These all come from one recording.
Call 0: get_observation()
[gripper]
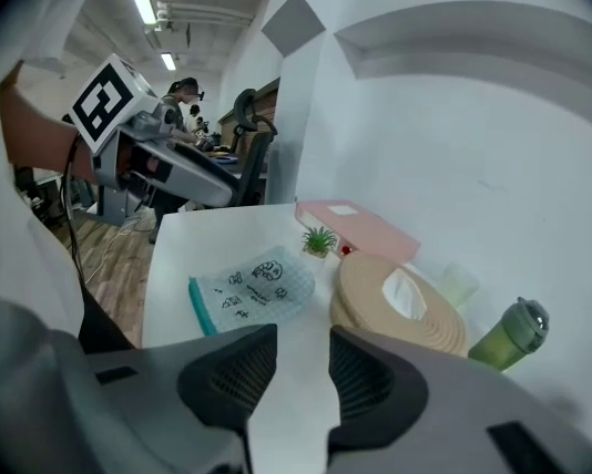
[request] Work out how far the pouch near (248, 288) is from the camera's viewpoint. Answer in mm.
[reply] 251 mm.
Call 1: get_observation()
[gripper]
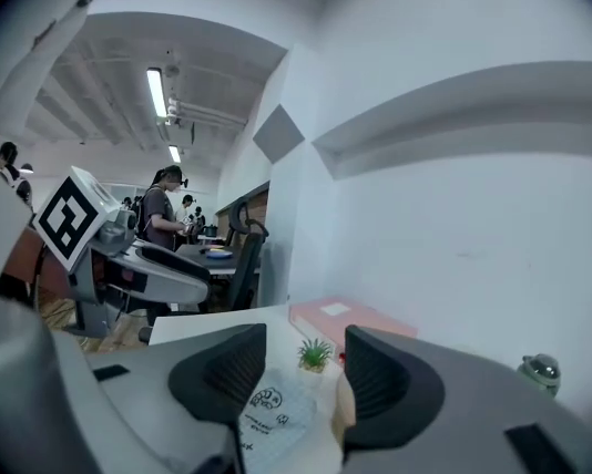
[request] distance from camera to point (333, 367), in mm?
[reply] 315 mm.
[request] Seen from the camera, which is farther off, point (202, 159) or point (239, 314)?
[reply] Point (202, 159).
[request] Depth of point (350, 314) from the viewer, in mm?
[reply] 476 mm.
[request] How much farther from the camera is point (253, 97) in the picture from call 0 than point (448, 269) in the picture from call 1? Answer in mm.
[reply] 229 mm.
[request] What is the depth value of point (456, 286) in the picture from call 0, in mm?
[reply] 253 mm.
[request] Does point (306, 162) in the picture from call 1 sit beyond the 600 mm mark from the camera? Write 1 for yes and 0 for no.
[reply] 1
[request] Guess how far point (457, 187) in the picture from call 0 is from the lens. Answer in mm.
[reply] 345 mm.
